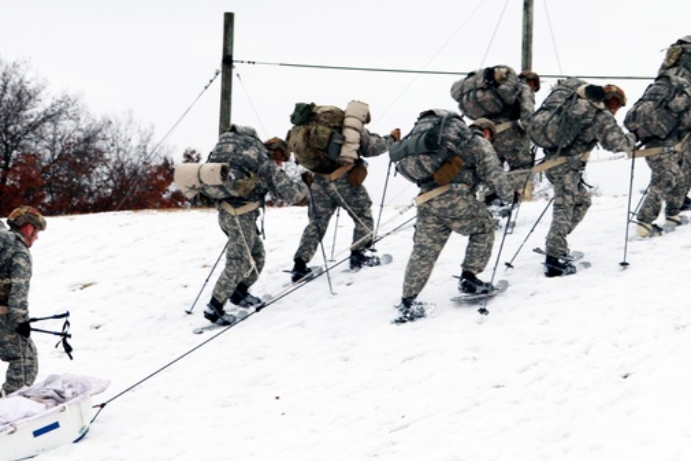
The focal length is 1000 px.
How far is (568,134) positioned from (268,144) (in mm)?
3599

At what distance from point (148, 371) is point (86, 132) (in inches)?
1708

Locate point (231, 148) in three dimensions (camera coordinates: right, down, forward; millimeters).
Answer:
(-1353, -978, 11871)

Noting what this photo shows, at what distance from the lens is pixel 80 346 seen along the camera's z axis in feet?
41.3

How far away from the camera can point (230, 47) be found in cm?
2179

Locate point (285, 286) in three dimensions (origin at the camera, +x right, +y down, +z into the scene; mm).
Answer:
(-803, 747, 13308)

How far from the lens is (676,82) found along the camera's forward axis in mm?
12089

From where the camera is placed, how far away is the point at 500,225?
47.6 feet

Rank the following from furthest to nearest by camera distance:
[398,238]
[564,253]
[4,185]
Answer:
[4,185] → [398,238] → [564,253]

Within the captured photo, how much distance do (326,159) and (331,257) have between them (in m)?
1.77

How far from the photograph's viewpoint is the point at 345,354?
1029cm

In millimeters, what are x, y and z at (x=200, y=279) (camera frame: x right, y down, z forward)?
(-2112, 716, 14522)

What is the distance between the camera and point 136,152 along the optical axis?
57126 millimetres

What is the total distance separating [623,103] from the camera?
1163cm

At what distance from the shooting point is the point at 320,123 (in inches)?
489

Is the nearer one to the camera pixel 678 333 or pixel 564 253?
pixel 678 333

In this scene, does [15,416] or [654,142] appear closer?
[15,416]

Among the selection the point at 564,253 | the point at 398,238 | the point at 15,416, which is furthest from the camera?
the point at 398,238

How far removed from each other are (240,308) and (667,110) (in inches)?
226

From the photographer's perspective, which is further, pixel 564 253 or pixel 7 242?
pixel 564 253

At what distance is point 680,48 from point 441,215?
425 centimetres

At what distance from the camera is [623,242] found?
41.1 feet

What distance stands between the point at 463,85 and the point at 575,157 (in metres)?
2.08
